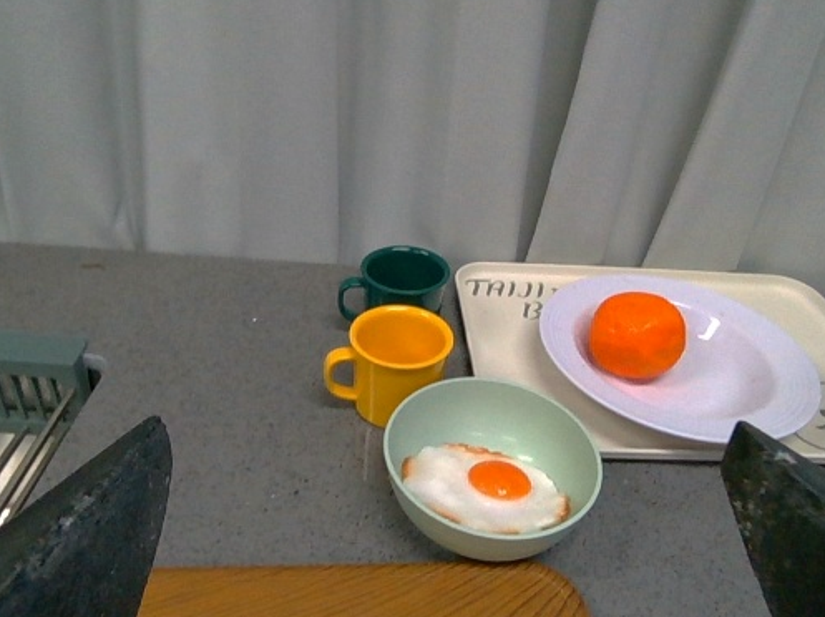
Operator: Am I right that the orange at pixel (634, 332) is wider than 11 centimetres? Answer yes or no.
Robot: no
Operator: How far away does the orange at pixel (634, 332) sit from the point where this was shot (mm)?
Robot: Estimated at 531 millimetres.
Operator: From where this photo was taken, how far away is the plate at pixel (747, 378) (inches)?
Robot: The plate at pixel (747, 378) sits about 22.7 inches away.
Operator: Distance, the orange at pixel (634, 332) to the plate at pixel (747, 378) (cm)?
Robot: I get 13.2 centimetres.
